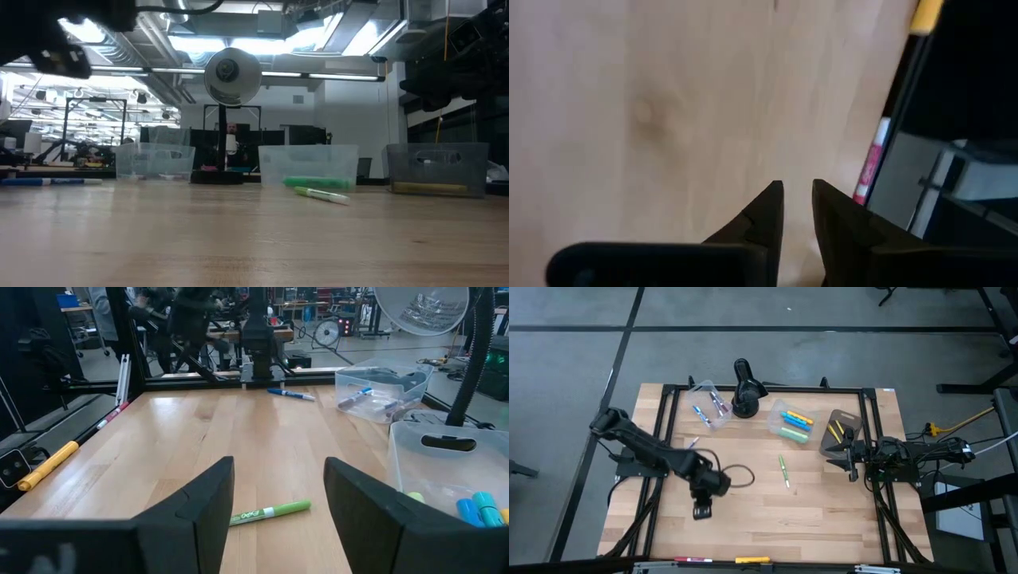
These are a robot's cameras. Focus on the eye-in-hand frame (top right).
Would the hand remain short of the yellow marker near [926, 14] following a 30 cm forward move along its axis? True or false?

False

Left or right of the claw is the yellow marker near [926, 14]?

right

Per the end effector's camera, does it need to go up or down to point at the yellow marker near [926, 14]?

up

